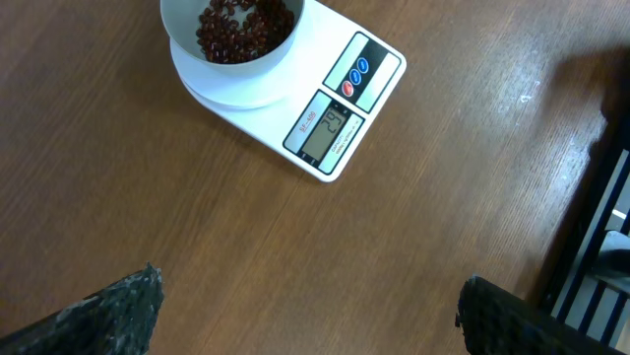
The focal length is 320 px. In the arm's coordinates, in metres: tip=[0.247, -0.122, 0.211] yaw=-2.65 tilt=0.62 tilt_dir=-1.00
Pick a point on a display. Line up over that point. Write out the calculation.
Display: at (333, 119)
Spot straight below the gripper: (326, 247)
Offset right in the picture ≈ 0.007 m
Offset up in the picture ≈ 0.125 m
Picture right, in the arm's axes = (cos(yaw), sin(yaw)) = (cos(-2.65), sin(-2.65)) = (-0.882, -0.472)
Picture up, in the arm's axes = (-sin(yaw), cos(yaw)) = (0.472, -0.882)
Move = offset right * picture right + offset up * picture up = 0.007 * (-0.882, -0.472) + 0.125 * (0.472, -0.882) = (0.053, -0.114) m
Goal = tip + move = (0.247, -0.122) + (0.053, -0.114) = (0.300, -0.236) m
Distance to move = sqrt(0.053^2 + (-0.114)^2) = 0.126 m
Lined up before the move (within 0.02 m)? 0.126 >= 0.02, so no
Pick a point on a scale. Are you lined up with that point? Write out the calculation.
Scale: at (305, 106)
Spot straight below the gripper: (326, 247)
Offset right in the picture ≈ -0.020 m
Offset up in the picture ≈ 0.136 m
Picture right, in the arm's axes = (cos(yaw), sin(yaw)) = (cos(-2.65), sin(-2.65)) = (-0.882, -0.472)
Picture up, in the arm's axes = (-sin(yaw), cos(yaw)) = (0.472, -0.882)
Move = offset right * picture right + offset up * picture up = -0.020 * (-0.882, -0.472) + 0.136 * (0.472, -0.882) = (0.082, -0.111) m
Goal = tip + move = (0.247, -0.122) + (0.082, -0.111) = (0.329, -0.233) m
Distance to move = sqrt(0.082^2 + (-0.111)^2) = 0.138 m
Lined up (within 0.02 m)? 0.138 >= 0.02, so no
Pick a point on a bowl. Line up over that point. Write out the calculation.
Bowl: at (184, 18)
Spot straight below the gripper: (326, 247)
Offset right in the picture ≈ -0.128 m
Offset up in the picture ≈ 0.204 m
Picture right, in the arm's axes = (cos(yaw), sin(yaw)) = (cos(-2.65), sin(-2.65)) = (-0.882, -0.472)
Picture up, in the arm's axes = (-sin(yaw), cos(yaw)) = (0.472, -0.882)
Move = offset right * picture right + offset up * picture up = -0.128 * (-0.882, -0.472) + 0.204 * (0.472, -0.882) = (0.209, -0.120) m
Goal = tip + move = (0.247, -0.122) + (0.209, -0.120) = (0.456, -0.242) m
Distance to move = sqrt(0.209^2 + (-0.120)^2) = 0.241 m
Lined up before the move (within 0.02 m)? 0.241 >= 0.02, so no
